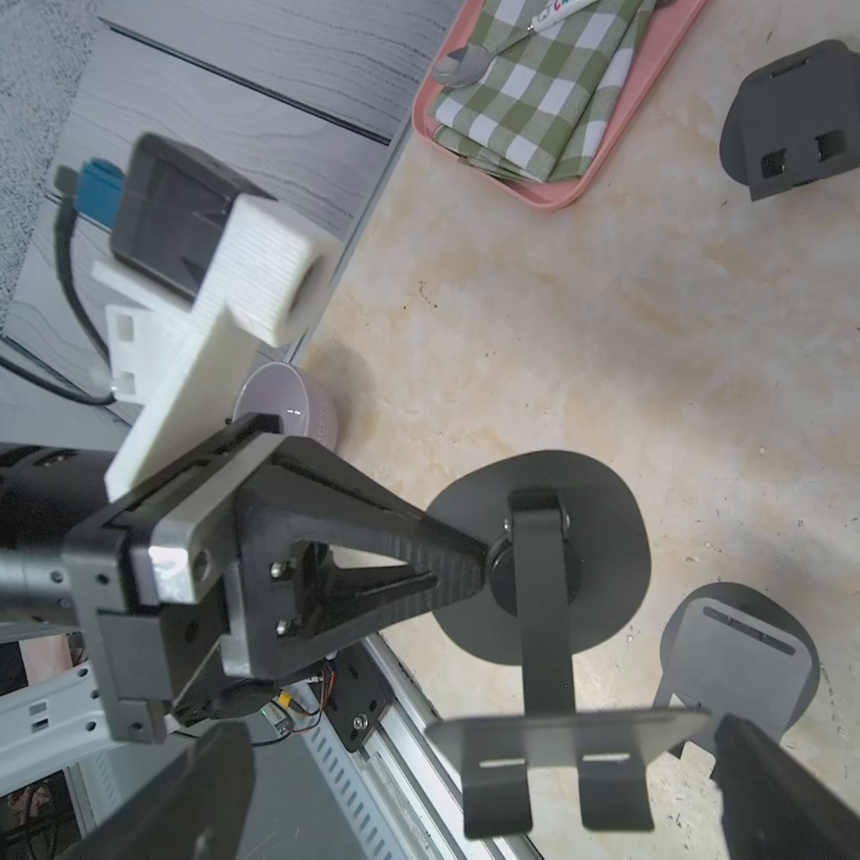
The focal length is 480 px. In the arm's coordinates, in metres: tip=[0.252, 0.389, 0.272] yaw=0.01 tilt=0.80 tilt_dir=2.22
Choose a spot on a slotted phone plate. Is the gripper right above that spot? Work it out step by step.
Slotted phone plate: pixel (567, 738)
Where the gripper would land: (532, 703)
Error right in the picture ≈ 0.004 m
Error up in the picture ≈ -0.010 m
Picture right, in the arm's axes = (cos(yaw), sin(yaw)) = (cos(0.01), sin(0.01)) = (1.000, 0.010)
Picture up, in the arm's axes = (-sin(yaw), cos(yaw)) = (-0.010, 1.000)
Move = error right × picture right + error up × picture up = 0.004 × (1.000, 0.010) + (-0.010) × (-0.010, 1.000) = (0.004, -0.010) m
New position = tip + move = (0.252, 0.389) + (0.004, -0.010) = (0.256, 0.379) m
Length of the move = √(0.004² + (-0.010)²) = 0.011 m
Lined up (within 0.02 m)? 0.011 < 0.02, so yes
